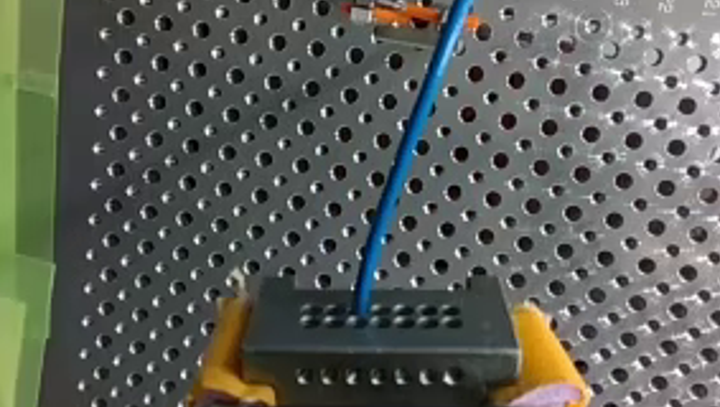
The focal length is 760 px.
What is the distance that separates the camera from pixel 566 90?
371 mm

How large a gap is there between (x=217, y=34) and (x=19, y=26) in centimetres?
10.8

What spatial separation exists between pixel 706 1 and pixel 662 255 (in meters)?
0.122

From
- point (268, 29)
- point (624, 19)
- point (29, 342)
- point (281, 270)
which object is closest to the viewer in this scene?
point (624, 19)

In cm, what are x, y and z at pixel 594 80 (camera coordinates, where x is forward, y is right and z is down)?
(36.7, 11.2, -5.9)

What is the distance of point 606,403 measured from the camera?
403 millimetres

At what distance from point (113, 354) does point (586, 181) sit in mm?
278

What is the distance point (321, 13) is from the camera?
1.261 ft

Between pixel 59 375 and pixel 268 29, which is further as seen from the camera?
pixel 59 375

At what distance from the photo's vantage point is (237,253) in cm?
41.5

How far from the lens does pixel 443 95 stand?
1.247ft

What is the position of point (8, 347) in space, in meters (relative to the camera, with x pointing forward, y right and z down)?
(0.450, -0.205, 0.084)

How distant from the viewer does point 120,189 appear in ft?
1.369

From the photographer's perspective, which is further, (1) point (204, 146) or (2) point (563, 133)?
(1) point (204, 146)

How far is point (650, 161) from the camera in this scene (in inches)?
14.69

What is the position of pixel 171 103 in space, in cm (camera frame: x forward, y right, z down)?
(40.2, -9.8, -5.2)

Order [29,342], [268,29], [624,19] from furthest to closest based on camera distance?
[29,342] → [268,29] → [624,19]

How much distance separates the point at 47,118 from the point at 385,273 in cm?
20.0

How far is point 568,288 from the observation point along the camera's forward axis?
1.282 feet

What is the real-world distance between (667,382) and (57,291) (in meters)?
0.337

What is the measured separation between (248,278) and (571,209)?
17.4 cm

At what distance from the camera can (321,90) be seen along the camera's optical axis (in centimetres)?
38.9

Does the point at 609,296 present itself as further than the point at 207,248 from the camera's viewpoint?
No
